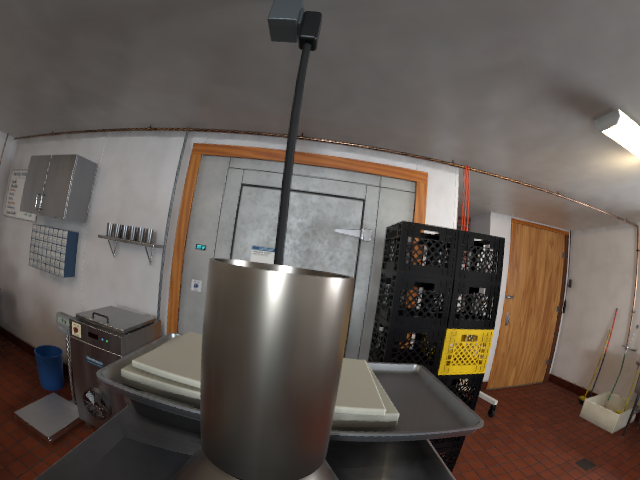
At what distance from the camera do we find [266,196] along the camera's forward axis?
215.0 cm

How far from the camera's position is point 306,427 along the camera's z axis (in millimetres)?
158

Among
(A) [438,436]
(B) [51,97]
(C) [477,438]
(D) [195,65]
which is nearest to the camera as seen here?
(A) [438,436]

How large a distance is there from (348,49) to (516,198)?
2.615 metres

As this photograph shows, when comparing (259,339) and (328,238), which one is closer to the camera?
(259,339)

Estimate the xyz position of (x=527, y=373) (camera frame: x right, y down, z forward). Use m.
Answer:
(3.173, 2.041, 3.332)

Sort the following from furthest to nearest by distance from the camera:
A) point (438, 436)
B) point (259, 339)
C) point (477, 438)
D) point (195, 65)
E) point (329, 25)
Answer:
point (477, 438) → point (195, 65) → point (329, 25) → point (438, 436) → point (259, 339)

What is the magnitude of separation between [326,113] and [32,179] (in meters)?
2.793

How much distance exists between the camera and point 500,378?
130.46 inches

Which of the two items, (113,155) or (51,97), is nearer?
(51,97)

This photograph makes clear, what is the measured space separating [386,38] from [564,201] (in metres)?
2.773

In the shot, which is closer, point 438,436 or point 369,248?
point 438,436

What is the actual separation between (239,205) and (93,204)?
4.814 feet

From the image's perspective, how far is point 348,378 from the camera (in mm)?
518

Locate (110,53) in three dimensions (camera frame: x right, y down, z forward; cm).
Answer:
(-111.4, -99.1, 103.6)

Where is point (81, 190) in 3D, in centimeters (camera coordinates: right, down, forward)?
(-211.0, -43.8, 194.5)

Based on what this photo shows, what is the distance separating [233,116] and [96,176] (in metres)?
1.517

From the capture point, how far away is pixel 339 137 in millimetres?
2063

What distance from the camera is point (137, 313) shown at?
1915mm

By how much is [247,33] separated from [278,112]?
0.761m

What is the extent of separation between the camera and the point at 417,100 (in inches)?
54.76

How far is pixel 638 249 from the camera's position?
209.0cm

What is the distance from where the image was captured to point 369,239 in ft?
7.029
